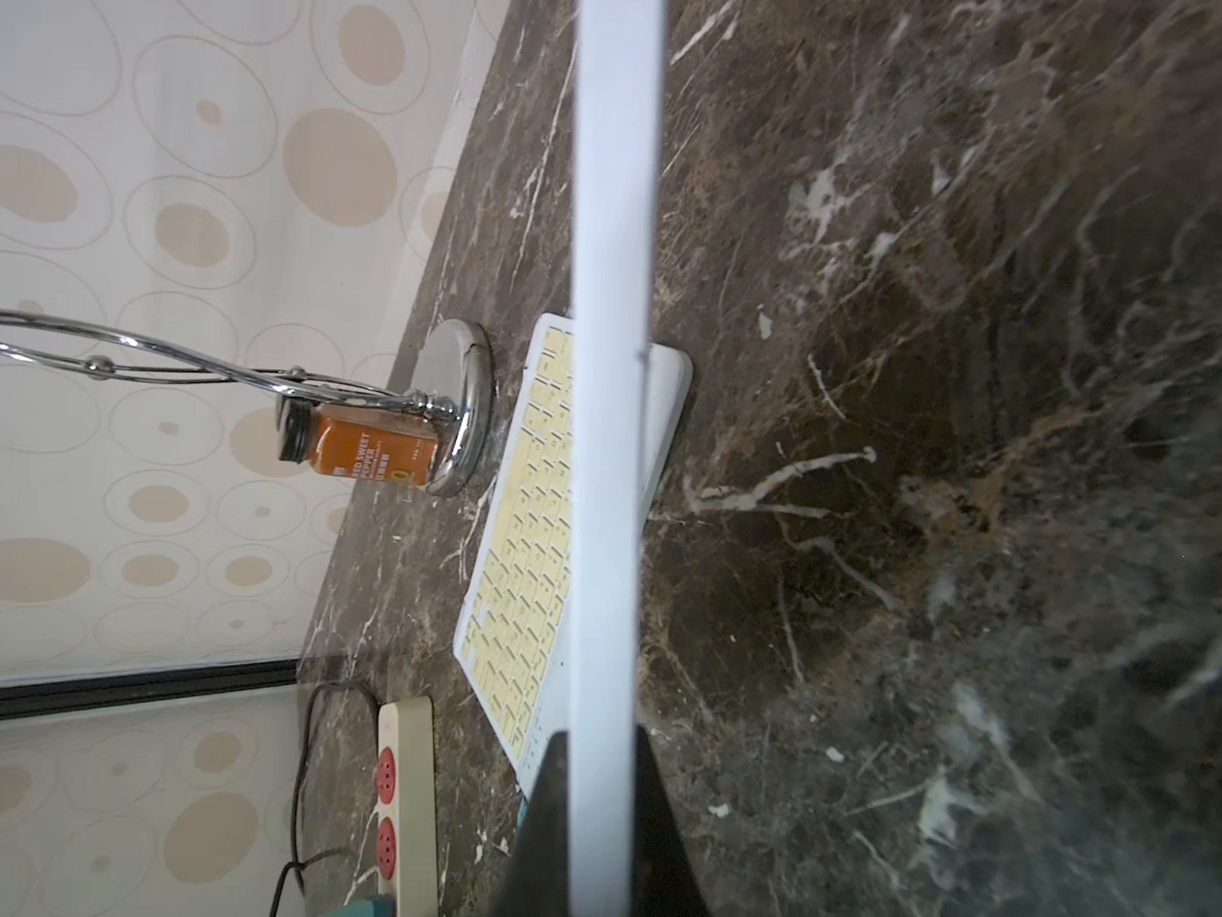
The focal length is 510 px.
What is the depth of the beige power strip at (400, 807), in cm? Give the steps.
True size ≈ 4.5 cm
Edge pixels: (378, 808), (434, 806)
Size in pixels = sqrt((434 - 378)^2 + (808 - 806)^2) = 56 px
Distance = focal length * true size / size in pixels = 510 * 4.5 / 56 = 41.0 cm
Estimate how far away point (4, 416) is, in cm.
53.0
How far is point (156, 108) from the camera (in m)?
0.451
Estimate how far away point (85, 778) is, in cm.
68.4
